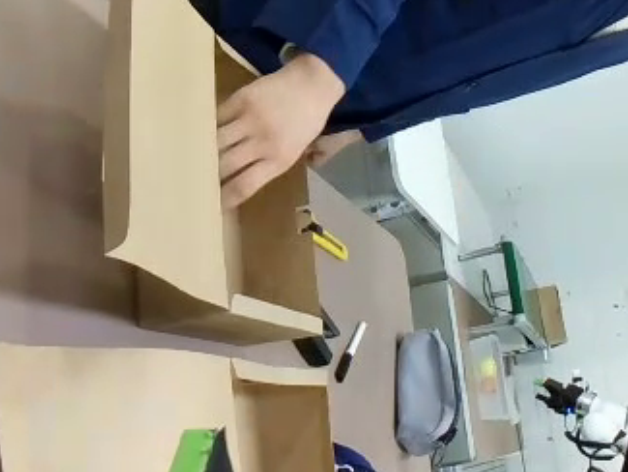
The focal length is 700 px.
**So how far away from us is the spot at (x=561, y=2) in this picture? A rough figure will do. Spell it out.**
Seventy-nine centimetres.

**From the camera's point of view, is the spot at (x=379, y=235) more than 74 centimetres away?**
Yep.

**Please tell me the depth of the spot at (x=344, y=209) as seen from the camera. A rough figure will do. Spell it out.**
One hundred six centimetres.

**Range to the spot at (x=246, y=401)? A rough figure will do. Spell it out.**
Sixty-eight centimetres.

